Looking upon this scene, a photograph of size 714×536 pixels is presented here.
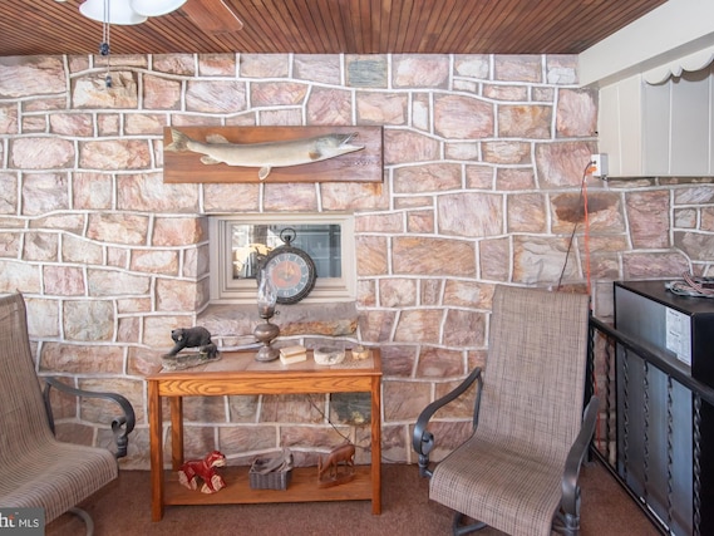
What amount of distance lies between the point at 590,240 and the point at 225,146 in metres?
2.02

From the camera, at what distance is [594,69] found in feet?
8.52

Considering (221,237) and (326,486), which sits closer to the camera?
(326,486)

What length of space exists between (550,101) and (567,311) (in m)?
1.18

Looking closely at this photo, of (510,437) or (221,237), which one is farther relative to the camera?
(221,237)

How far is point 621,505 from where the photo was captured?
2449 millimetres

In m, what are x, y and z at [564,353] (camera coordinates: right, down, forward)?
(0.94, 0.39, 2.32)

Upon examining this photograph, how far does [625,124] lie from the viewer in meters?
2.55

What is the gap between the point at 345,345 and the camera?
2.79 metres

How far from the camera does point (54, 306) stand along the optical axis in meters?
2.77

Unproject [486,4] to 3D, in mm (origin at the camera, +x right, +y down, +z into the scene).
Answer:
(516, -1052, 2045)

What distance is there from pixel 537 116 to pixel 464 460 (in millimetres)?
1809

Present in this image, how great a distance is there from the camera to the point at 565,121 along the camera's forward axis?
2.76 meters

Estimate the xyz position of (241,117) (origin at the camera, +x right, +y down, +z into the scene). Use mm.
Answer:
(-614, -801, 2731)

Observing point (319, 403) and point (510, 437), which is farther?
point (319, 403)

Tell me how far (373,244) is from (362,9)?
3.80ft

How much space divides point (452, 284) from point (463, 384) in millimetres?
621

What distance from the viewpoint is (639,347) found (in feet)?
7.09

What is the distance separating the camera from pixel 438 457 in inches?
112

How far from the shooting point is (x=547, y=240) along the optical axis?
2.78 metres

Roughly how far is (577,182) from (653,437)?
1.32 metres
